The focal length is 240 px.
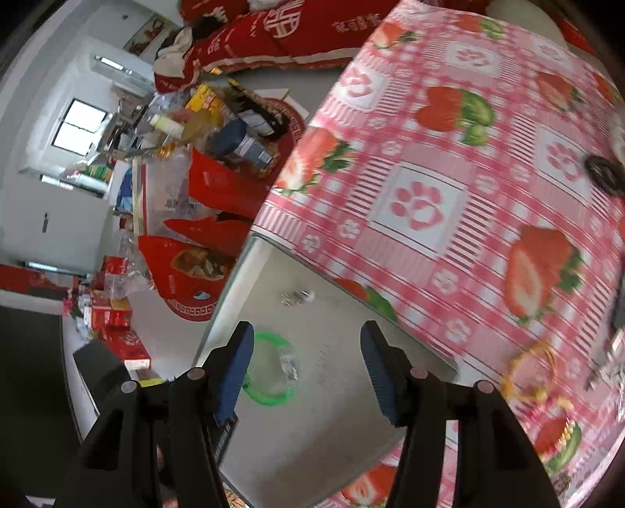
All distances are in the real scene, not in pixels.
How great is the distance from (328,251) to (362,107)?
17.3 centimetres

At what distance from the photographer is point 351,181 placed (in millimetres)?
225

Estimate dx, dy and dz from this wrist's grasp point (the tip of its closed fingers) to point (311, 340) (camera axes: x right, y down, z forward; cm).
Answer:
(0.3, 3.0, 8.3)

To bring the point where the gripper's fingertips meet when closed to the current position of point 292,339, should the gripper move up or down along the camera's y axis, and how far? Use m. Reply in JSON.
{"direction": "down", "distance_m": 0.033}

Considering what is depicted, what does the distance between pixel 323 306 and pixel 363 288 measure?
3.8 cm

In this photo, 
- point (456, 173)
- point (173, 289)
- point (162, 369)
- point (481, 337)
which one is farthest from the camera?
point (162, 369)

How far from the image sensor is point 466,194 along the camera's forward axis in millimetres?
165

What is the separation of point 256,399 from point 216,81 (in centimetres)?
59.8

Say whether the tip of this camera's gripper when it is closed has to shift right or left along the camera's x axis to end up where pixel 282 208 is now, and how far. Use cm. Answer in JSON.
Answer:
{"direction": "left", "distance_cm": 2.7}

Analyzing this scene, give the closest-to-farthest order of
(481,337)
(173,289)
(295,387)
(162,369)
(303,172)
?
(481,337) → (295,387) → (303,172) → (173,289) → (162,369)

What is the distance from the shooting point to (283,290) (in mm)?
236

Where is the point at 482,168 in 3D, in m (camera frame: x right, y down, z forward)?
(0.155, -0.087, 0.158)

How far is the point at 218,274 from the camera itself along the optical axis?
520 mm

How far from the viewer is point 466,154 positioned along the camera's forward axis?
16.6cm

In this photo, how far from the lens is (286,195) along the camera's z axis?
0.802 feet

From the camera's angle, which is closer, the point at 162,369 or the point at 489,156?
the point at 489,156

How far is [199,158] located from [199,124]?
0.167m

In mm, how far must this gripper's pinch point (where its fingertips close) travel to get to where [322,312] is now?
82

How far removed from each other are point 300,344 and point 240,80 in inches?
75.05

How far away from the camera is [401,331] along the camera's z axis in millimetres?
174

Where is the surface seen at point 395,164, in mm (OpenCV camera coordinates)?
(85, -97, 202)

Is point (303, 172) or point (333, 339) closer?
point (333, 339)

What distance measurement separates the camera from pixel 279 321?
0.765ft

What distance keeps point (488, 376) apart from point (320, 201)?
0.226 m

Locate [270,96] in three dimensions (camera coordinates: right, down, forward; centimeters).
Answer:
(-16.9, -79.1, 90.5)

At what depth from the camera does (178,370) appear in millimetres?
1257

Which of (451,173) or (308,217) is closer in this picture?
(451,173)
